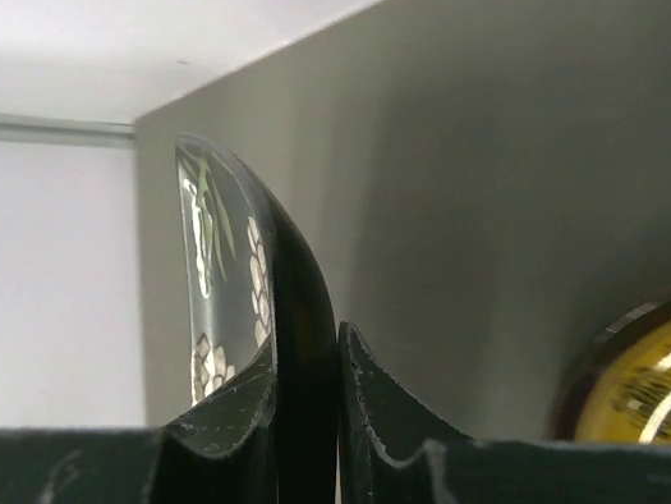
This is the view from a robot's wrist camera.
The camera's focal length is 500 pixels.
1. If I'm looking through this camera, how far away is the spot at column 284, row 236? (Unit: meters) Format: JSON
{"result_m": 0.139}
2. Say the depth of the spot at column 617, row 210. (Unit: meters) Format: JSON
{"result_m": 0.171}
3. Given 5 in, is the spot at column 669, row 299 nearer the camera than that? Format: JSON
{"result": false}
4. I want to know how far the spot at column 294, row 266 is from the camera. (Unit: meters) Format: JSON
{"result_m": 0.132}
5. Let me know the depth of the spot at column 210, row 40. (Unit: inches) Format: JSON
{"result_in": 13.6}
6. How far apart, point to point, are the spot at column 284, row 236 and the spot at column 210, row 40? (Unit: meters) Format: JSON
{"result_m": 0.259}
